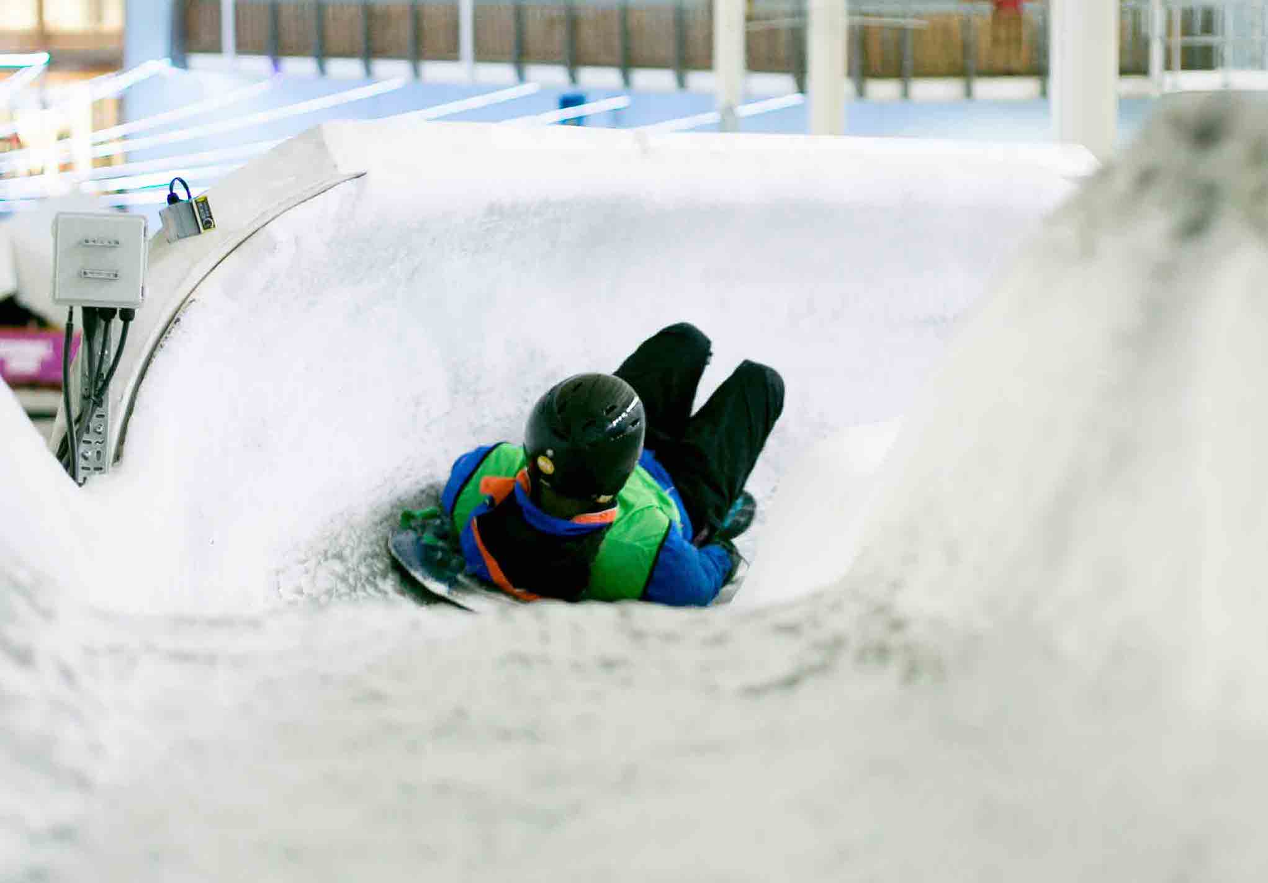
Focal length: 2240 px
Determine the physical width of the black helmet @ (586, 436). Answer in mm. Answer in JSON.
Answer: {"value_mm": 237}
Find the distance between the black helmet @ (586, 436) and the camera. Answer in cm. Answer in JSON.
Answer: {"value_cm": 443.1}
